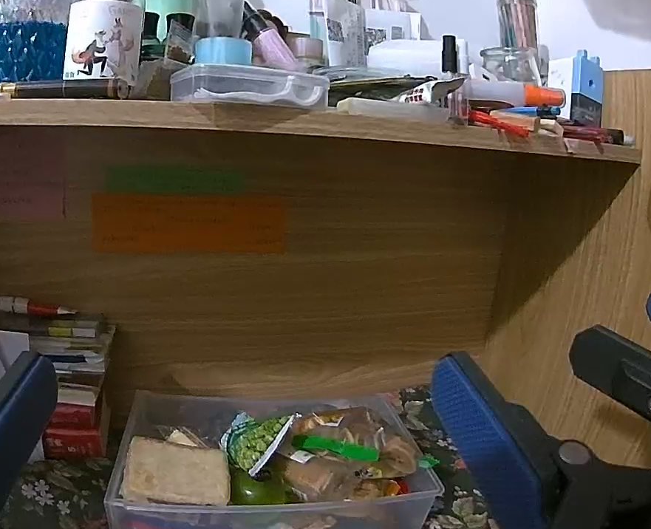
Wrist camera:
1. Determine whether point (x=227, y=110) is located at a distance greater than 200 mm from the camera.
yep
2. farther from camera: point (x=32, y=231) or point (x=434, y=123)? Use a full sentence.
Between point (x=32, y=231) and point (x=434, y=123), the one lying at greater depth is point (x=32, y=231).
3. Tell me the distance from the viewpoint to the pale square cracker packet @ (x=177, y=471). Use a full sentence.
Seen from the camera, the pale square cracker packet @ (x=177, y=471) lies at a depth of 295 mm.
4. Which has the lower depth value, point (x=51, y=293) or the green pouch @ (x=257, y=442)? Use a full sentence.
Comparing point (x=51, y=293) and the green pouch @ (x=257, y=442), the smaller distance from the camera belongs to the green pouch @ (x=257, y=442).
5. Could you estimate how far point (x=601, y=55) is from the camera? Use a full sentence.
From where the picture was taken, point (x=601, y=55) is about 448 mm away.
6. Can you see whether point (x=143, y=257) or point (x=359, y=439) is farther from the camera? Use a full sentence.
Between point (x=143, y=257) and point (x=359, y=439), the one lying at greater depth is point (x=143, y=257).
